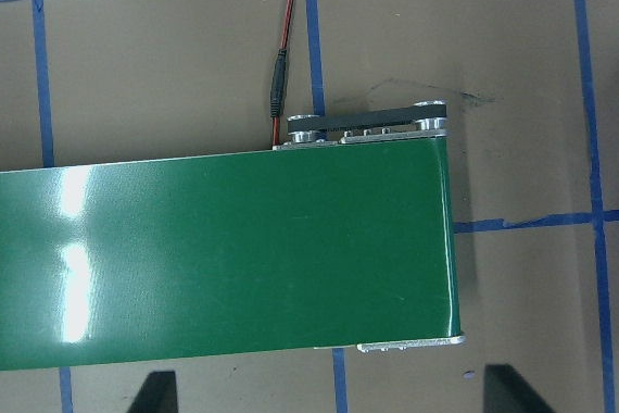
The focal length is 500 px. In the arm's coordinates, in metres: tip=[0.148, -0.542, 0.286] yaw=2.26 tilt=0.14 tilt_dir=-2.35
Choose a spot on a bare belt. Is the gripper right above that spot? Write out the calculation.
Bare belt: at (201, 259)
Going straight down, the gripper lands at: (311, 284)
Error right in the image ~ -0.082 m
Error up in the image ~ 0.020 m
Image right, in the arm's axes = (cos(yaw), sin(yaw)) = (cos(2.26), sin(2.26)) = (-0.636, 0.772)
Image up, in the arm's axes = (-sin(yaw), cos(yaw)) = (-0.772, -0.636)
Move = error right * image right + error up * image up = -0.082 * (-0.636, 0.772) + 0.020 * (-0.772, -0.636) = (0.037, -0.076) m
Goal = tip + move = (0.148, -0.542) + (0.037, -0.076) = (0.185, -0.618) m
Length of the move = sqrt(0.037**2 + (-0.076)**2) = 0.085 m
Lined up (within 0.02 m)? 0.085 >= 0.02, so no
